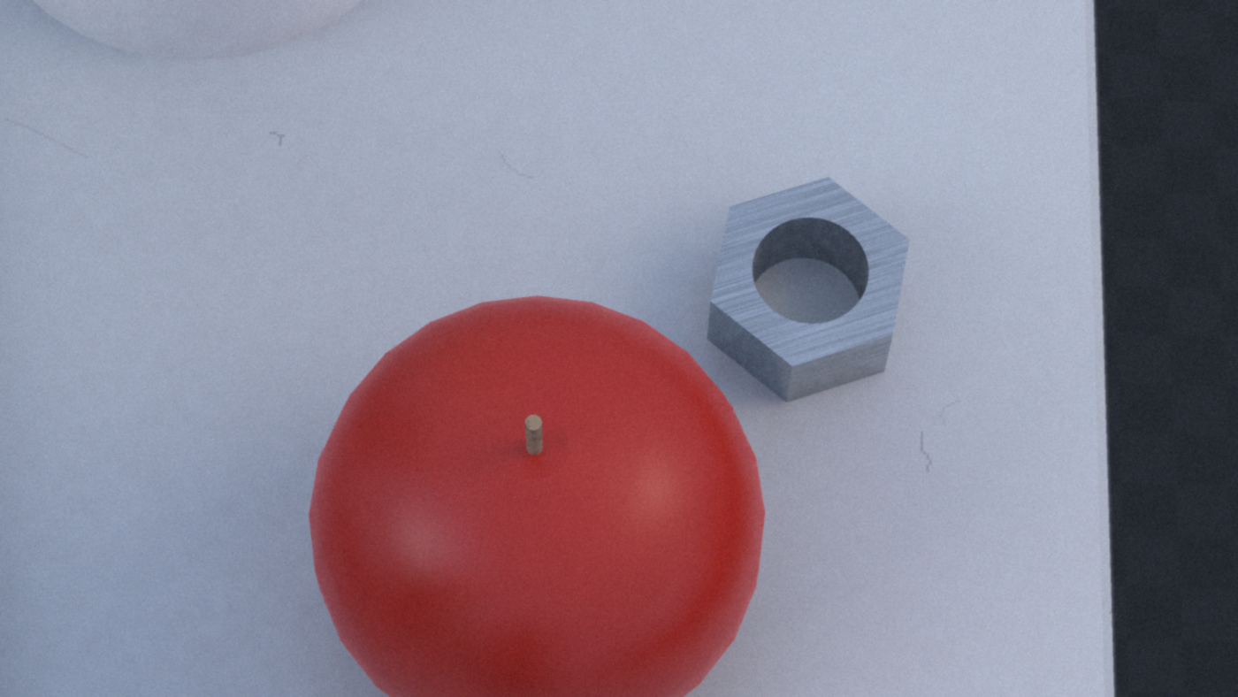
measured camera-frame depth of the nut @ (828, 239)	55.3 centimeters
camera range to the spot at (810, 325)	53.8 centimeters
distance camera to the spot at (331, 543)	48.7 centimeters
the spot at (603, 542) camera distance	47.2 centimeters
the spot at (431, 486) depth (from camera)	47.5 centimeters
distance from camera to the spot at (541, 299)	50.1 centimeters
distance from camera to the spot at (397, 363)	49.2 centimeters
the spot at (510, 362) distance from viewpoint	48.2 centimeters
